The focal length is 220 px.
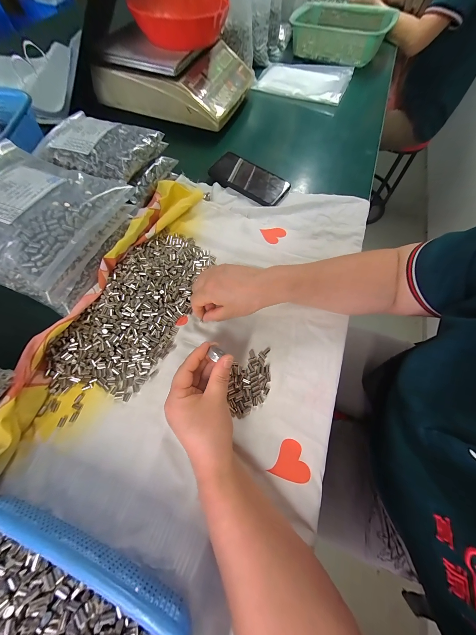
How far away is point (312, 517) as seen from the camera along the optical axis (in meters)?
0.238

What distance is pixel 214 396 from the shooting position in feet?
0.745

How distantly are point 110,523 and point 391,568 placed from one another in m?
0.418

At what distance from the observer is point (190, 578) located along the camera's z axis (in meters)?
0.213

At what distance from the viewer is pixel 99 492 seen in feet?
0.790

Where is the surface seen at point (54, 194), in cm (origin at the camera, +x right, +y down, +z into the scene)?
(-23.9, -16.1, 28.6)

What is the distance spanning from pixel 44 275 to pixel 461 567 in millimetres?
454

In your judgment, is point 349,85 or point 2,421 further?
point 349,85

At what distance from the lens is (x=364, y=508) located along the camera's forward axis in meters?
0.345

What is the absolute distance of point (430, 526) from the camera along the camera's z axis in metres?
0.176

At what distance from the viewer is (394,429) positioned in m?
0.260

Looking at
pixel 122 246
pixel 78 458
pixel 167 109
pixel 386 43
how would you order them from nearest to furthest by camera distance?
pixel 78 458 → pixel 122 246 → pixel 167 109 → pixel 386 43

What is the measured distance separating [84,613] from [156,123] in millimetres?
824

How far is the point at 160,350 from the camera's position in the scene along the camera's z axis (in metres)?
0.308

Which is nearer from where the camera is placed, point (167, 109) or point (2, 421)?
point (2, 421)

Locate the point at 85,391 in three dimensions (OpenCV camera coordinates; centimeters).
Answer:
(-19.8, 9.6, 28.5)

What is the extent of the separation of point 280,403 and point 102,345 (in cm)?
25.1

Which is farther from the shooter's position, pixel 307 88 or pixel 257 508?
pixel 307 88

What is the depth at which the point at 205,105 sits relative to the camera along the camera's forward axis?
0.482 metres

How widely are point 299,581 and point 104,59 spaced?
0.881 meters

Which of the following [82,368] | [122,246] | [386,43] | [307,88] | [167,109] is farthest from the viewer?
[386,43]

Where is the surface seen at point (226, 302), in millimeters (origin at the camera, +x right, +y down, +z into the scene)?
(-15, -19, 280)

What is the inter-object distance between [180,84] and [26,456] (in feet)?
2.254
